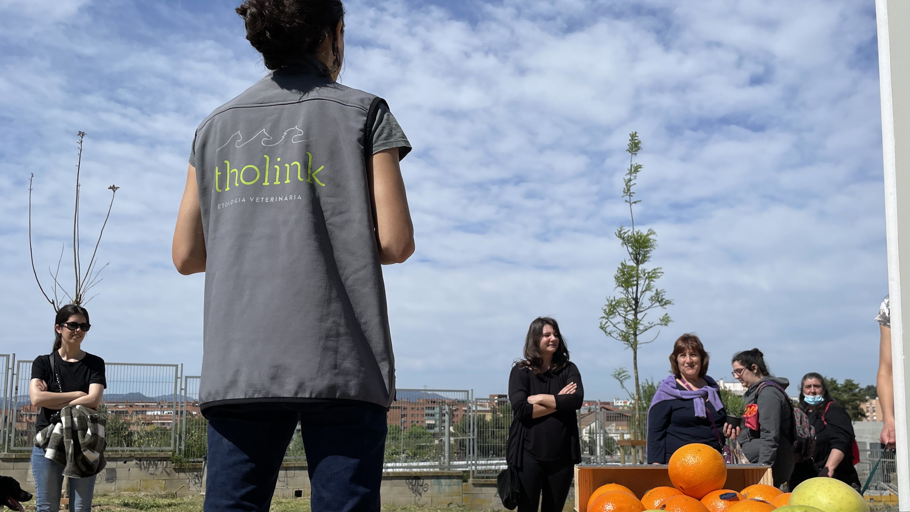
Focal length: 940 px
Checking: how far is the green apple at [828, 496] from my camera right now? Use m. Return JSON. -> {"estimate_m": 1.1}
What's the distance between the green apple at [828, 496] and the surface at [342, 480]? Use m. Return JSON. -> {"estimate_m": 0.6}
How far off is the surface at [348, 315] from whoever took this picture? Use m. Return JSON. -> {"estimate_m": 1.3}
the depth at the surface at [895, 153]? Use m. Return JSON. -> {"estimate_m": 1.3}
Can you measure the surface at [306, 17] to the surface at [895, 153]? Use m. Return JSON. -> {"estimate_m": 0.9}
